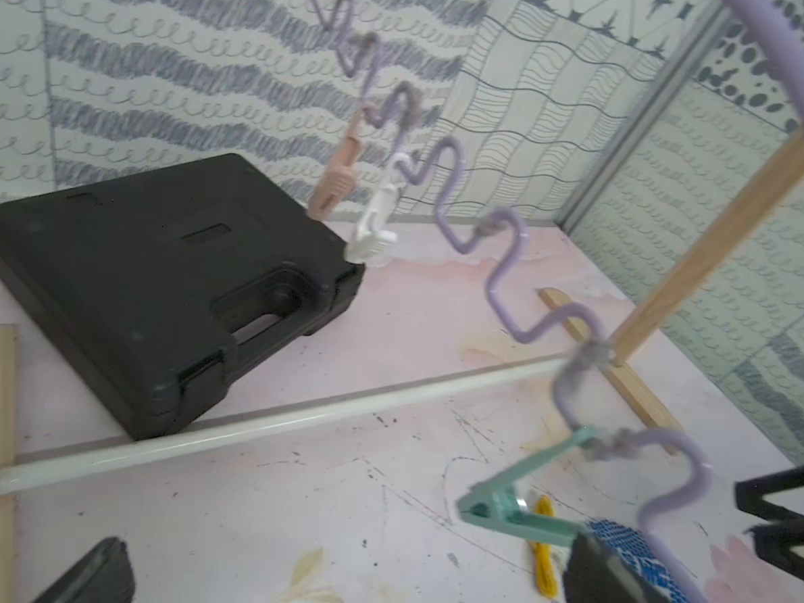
Query: How far off is the white rod at <26, 475> from the hand's fingertips?
Result: I'd put it at 23 centimetres.
